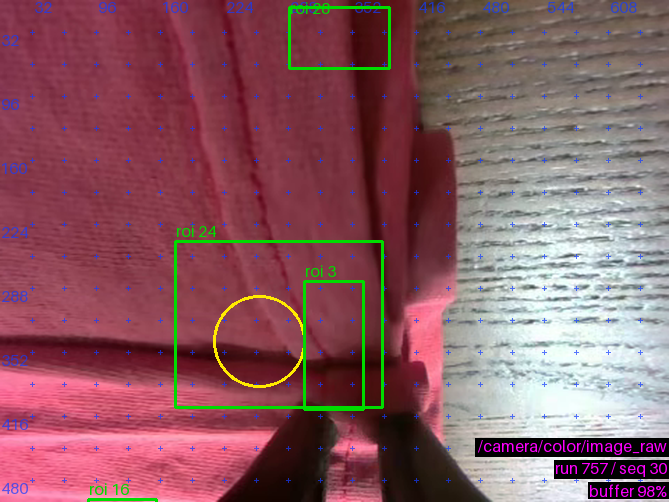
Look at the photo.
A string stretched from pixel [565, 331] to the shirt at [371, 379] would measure 4 centimeters.
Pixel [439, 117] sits 7 centimeters from the camera.
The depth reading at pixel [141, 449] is 11 centimeters.
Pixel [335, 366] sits 9 centimeters from the camera.
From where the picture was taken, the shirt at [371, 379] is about 8 centimeters away.
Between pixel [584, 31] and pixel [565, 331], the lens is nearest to pixel [584, 31].
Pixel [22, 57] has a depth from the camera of 6 centimeters.
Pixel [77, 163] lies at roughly 7 centimeters from the camera.
